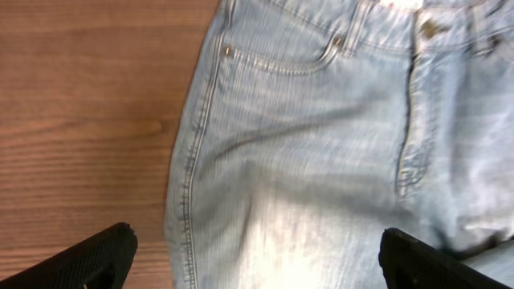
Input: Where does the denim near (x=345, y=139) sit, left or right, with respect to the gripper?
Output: It's right for the denim near (x=345, y=139).
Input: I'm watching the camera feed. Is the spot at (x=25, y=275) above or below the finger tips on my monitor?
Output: The spot at (x=25, y=275) appears below the finger tips in the shot.
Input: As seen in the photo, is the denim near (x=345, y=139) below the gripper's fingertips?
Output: No.
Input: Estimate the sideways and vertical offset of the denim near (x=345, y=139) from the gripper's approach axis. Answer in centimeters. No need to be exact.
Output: The gripper should go 9 cm right and 4 cm down.
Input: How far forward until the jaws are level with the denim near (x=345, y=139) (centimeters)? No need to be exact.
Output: Around 18 cm to go.
